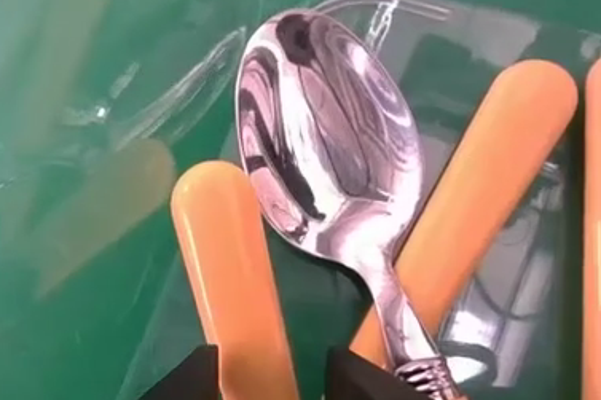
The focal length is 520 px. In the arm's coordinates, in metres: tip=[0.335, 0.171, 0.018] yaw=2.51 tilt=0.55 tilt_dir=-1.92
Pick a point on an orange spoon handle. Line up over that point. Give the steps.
Orange spoon handle: pixel (238, 305)
Going straight down, the gripper lands at: (276, 367)
Offset right in the picture ≈ -0.008 m
Offset up in the picture ≈ 0.014 m
Picture right, in the arm's axes = (cos(yaw), sin(yaw)) = (cos(2.51), sin(2.51)) = (-0.807, 0.590)
Picture up, in the arm's axes = (-sin(yaw), cos(yaw)) = (-0.590, -0.807)
Move = offset right × picture right + offset up × picture up = -0.008 × (-0.807, 0.590) + 0.014 × (-0.590, -0.807) = (-0.002, -0.016) m
Target = tip + move = (0.335, 0.171) + (-0.002, -0.016) = (0.333, 0.155) m
Length of the move = √((-0.002)² + (-0.016)²) = 0.016 m
Lined up before the move (within 0.02 m)? 0.016 < 0.02, so yes
